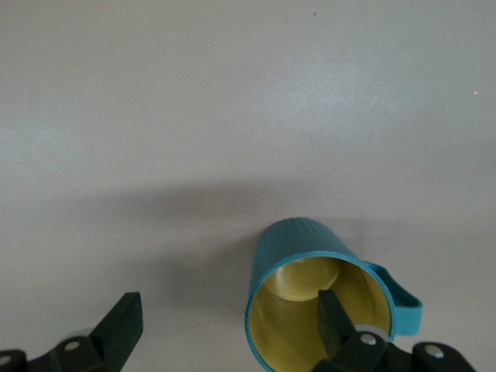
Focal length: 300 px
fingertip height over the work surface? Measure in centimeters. around 9.0 cm
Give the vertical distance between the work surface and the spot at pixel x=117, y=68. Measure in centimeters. around 0.0 cm
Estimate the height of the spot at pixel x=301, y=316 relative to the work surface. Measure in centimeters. around 2.7 cm
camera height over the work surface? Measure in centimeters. around 24.5 cm
